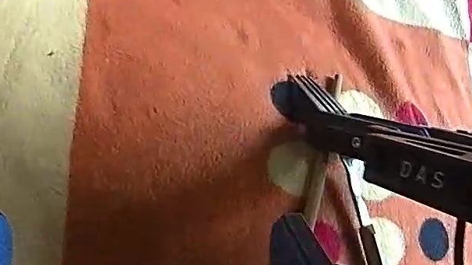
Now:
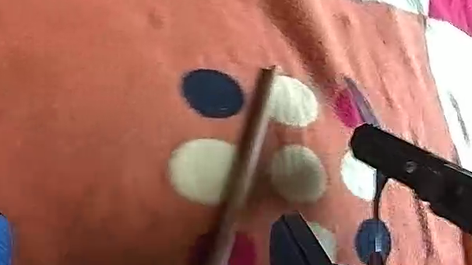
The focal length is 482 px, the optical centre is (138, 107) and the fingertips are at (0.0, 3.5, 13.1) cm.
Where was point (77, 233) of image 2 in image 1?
[185, 220]
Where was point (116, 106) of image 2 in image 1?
[215, 109]
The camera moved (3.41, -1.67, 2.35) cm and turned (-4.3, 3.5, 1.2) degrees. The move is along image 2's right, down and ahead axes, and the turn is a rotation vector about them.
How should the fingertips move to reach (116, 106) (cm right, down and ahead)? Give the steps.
In image 1: (215, 109)
Lens distortion: small
Without the rotation = (215, 109) rotated by (4.3, -3.5, -1.2) degrees = (185, 72)
Disparity in x = 185 − 116 = 69 px
Pixels from centre = 185 − 138 = 47 px
Depth = (focal length × move right − pixels from centre × move ahead) / disparity = (482 × 3.41 − 47 × 2.35) / 69 = (1643.62 − 110.45) / 69 = 1533.17 / 69 = 22.2 cm
Right of the camera = (x − centre x) × depth / focal length = (116 − 138) × 22.2 / 482 = -1.0 cm
Down from the camera = (y − centre y) × depth / focal length = (106 − 107) × 22.2 / 482 = 0.0 cm
From the fingertips = (right, down, depth) − fingertips = (-1.0, 0.0, 22.2) − (0.0, 3.5, 13.1) = (-1.0, -3.5, 9.1) cm
Between the fingers? no
